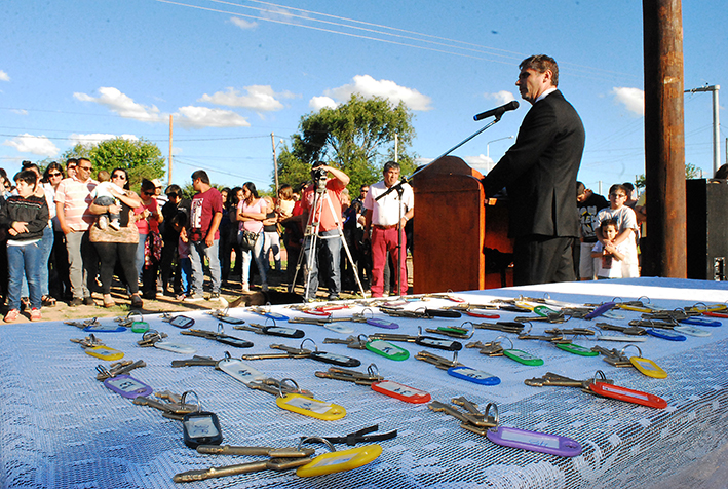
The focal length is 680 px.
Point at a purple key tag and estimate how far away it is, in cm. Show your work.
Position in the image: (534, 441)
Edges: (486, 434), (580, 449)
Size in the image = √((580 − 486)² + (449 − 434)²) = 95 px
True size ≈ 5.5 cm
Depth = focal length × true size / size in the image = 680 × 5.5 / 95 = 39.4 cm
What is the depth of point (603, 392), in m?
0.46
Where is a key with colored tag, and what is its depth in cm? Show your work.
Position in the image: (339, 459)
Edges: (296, 469), (381, 451)
Size in the image = √((381 − 296)² + (469 − 451)²) = 87 px
True size ≈ 4.5 cm
Depth = focal length × true size / size in the image = 680 × 4.5 / 87 = 35.2 cm
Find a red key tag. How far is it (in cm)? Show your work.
Position in the image: (627, 395)
Edges: (589, 385), (666, 405)
Size in the image = √((666 − 589)² + (405 − 385)²) = 80 px
True size ≈ 5.3 cm
Depth = focal length × true size / size in the image = 680 × 5.3 / 80 = 45.0 cm
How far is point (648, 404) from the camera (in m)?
0.45
